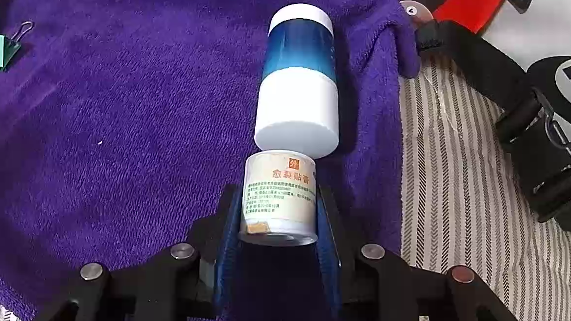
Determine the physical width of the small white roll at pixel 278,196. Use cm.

2.7 centimeters

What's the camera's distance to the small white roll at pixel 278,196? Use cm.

10.2 centimeters

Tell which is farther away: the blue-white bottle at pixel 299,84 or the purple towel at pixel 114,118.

the purple towel

